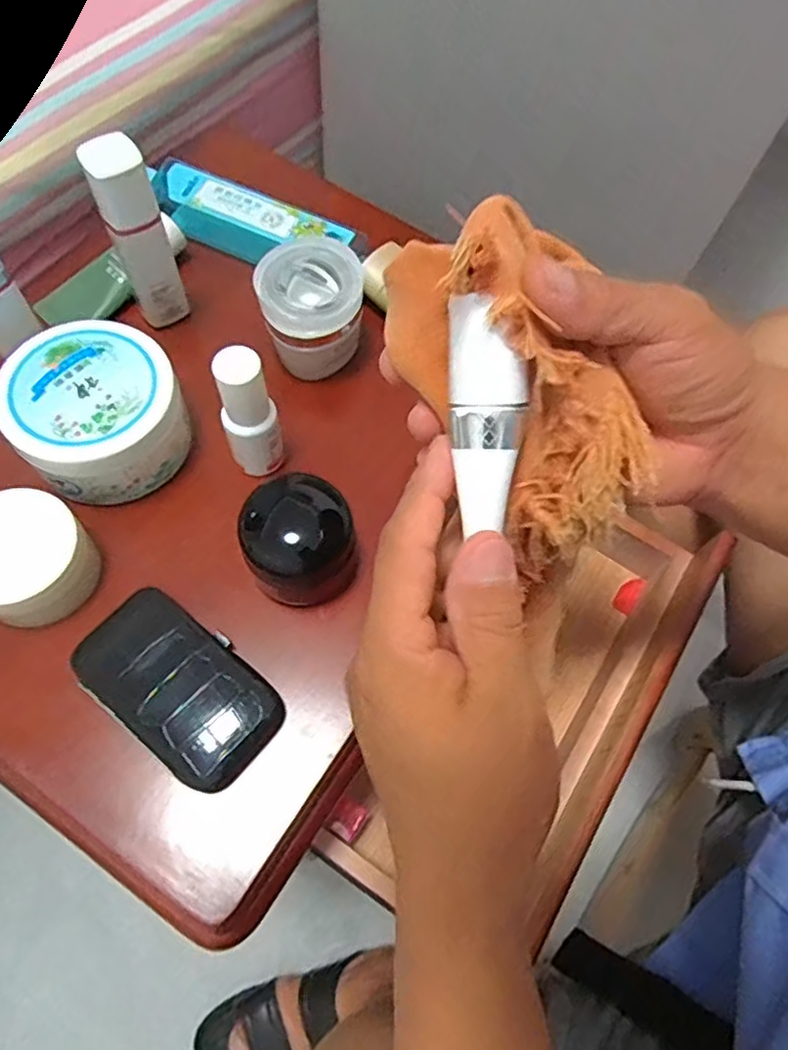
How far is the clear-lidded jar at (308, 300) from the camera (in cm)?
42.6
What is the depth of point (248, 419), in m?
0.366
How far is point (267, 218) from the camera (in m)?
0.457
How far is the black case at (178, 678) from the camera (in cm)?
34.6
